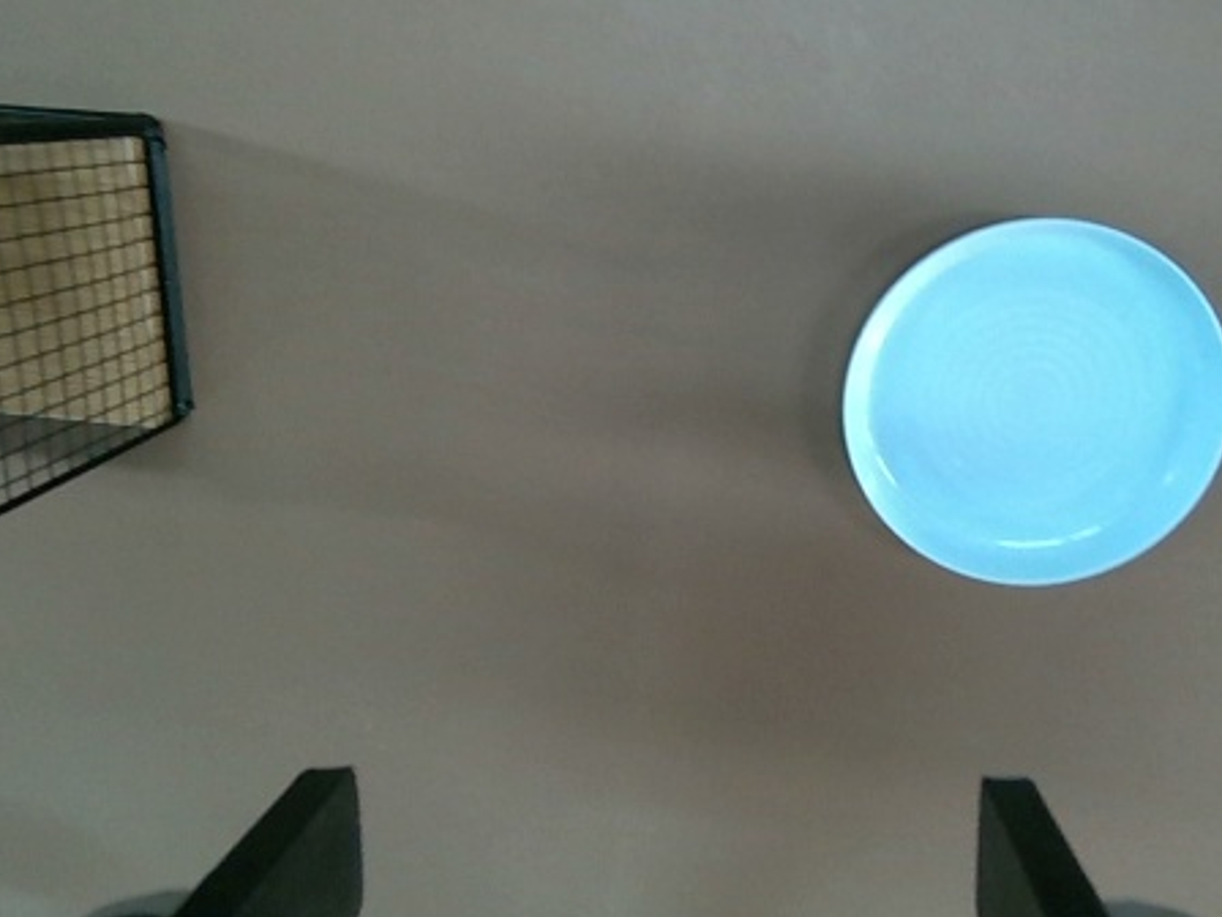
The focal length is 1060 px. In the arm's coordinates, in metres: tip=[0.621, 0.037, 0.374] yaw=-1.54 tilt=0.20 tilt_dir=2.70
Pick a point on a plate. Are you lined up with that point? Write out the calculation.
Plate: at (1040, 397)
Going straight down, the gripper lands at: (788, 319)
Gap right in the image ≈ 0.126 m
Gap up in the image ≈ -0.038 m
Image right, in the arm's axes = (cos(yaw), sin(yaw)) = (cos(-1.54), sin(-1.54)) = (0.031, -1.000)
Image up, in the arm's axes = (-sin(yaw), cos(yaw)) = (1.000, 0.031)
Move = gap right * image right + gap up * image up = 0.126 * (0.031, -1.000) + (-0.038) * (1.000, 0.031) = (-0.034, -0.127) m
Goal = tip + move = (0.621, 0.037) + (-0.034, -0.127) = (0.587, -0.090) m
Distance to move = sqrt((-0.034)^2 + (-0.127)^2) = 0.131 m
Lined up (within 0.02 m)? 0.131 >= 0.02, so no
